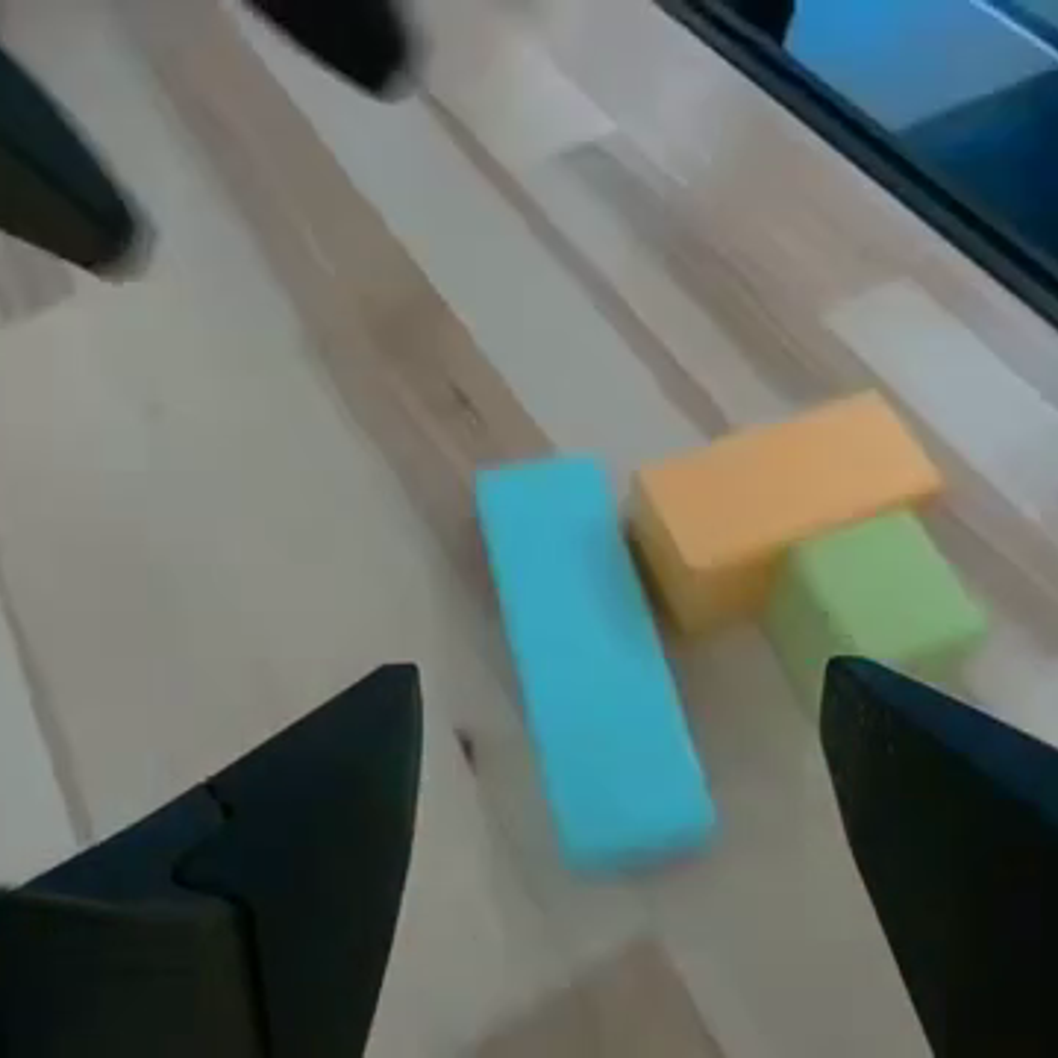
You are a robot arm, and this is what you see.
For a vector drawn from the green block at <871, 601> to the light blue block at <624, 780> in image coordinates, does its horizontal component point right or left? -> Left.
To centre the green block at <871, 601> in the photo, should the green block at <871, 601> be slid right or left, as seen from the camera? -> Left.
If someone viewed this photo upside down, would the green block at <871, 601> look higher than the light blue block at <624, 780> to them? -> No.
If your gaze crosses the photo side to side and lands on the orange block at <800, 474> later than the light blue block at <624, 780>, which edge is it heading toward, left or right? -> Right.
